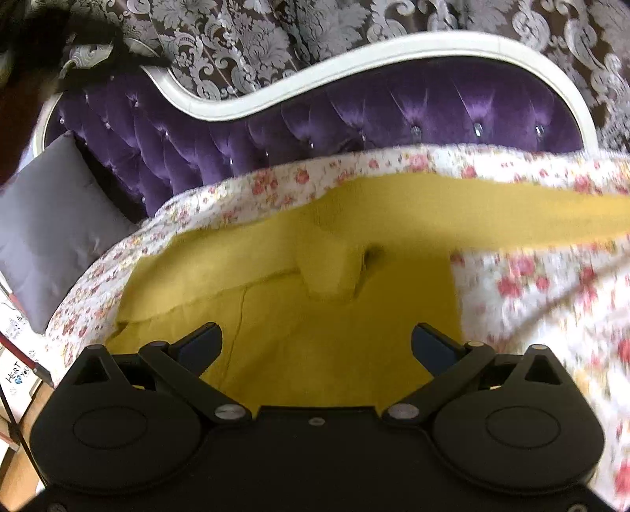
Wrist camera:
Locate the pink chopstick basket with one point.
This image doesn't seem to have a pink chopstick basket in it.
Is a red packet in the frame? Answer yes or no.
no
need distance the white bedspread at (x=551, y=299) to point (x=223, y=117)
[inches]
My estimate is 24.7 in.
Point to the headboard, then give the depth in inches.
(x=393, y=114), 15.4 in
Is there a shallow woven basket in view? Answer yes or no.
no
